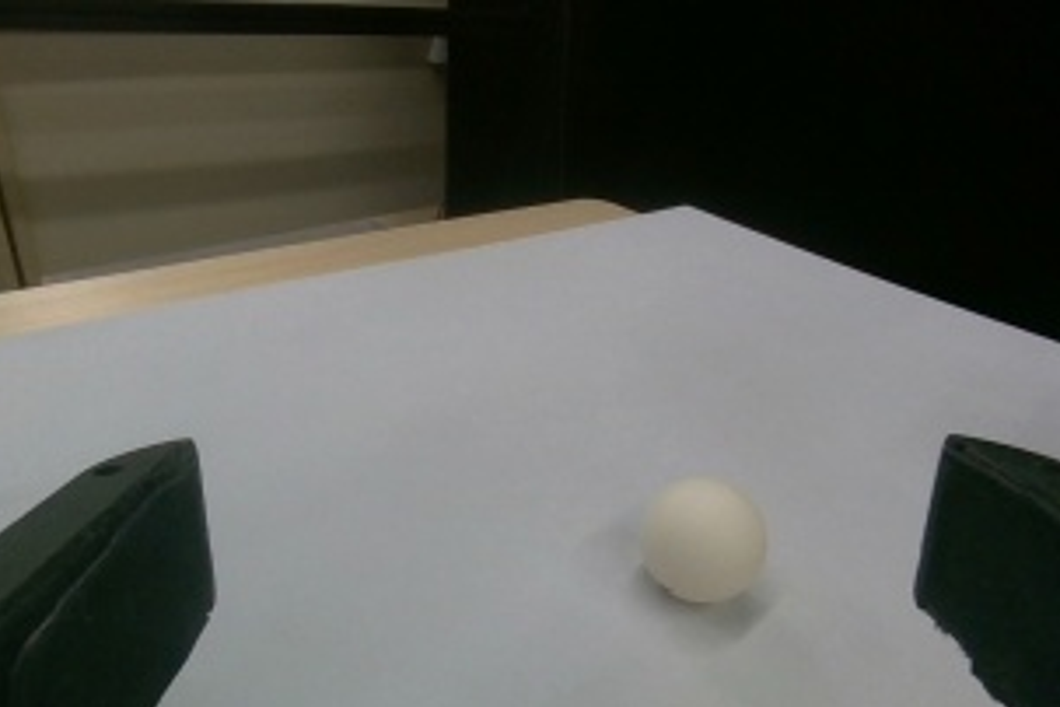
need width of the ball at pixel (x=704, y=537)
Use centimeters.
3.8 centimeters
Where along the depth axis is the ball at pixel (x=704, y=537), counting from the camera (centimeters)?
22.9 centimeters
